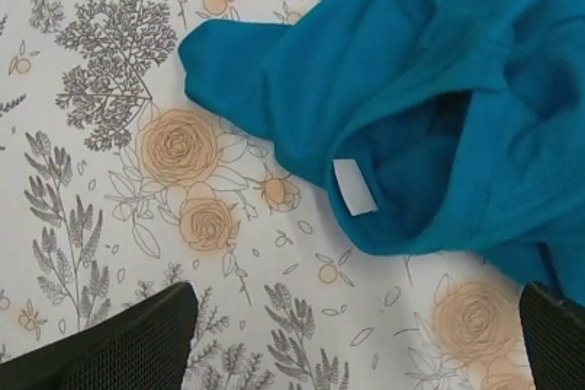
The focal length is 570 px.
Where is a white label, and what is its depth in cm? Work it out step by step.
Position in the image: (356, 195)
Edge pixels: (340, 159), (364, 212)
Span in the image = √((364 - 340)² + (212 - 159)²) = 58 px
Real span ≈ 2.5 cm
Depth = focal length × real span / span in the image = 570 × 2.5 / 58 = 24.6 cm
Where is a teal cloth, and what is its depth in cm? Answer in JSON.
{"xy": [543, 96], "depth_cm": 21.7}
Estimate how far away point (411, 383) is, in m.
0.277
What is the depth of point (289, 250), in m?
0.282
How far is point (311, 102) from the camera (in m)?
0.266
